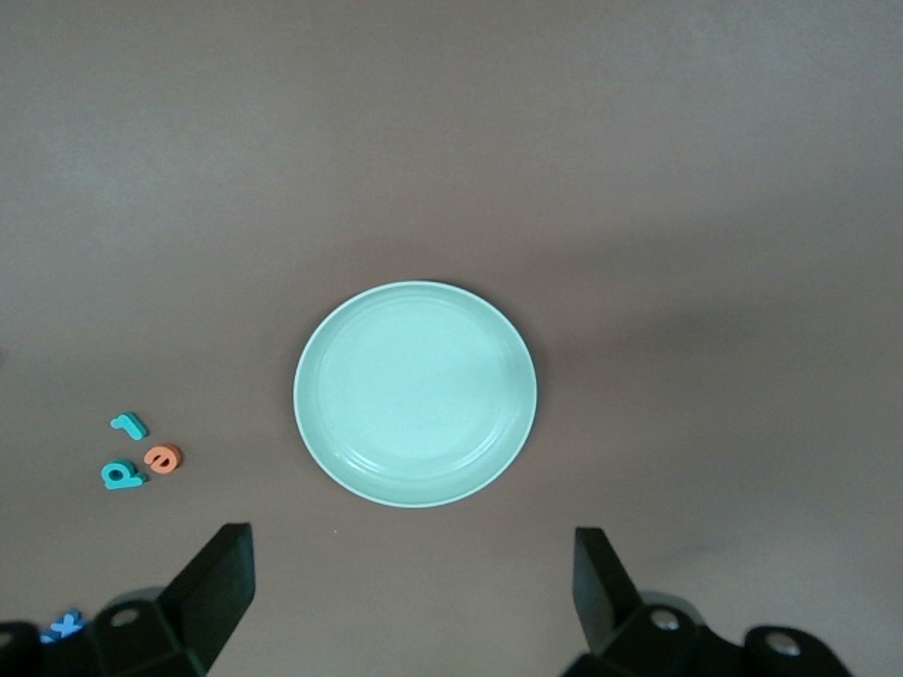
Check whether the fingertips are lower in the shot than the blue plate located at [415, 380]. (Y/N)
Y
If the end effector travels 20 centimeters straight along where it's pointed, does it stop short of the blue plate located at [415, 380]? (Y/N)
Y
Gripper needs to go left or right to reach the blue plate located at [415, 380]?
left
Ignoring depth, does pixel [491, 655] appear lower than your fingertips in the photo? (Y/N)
Y
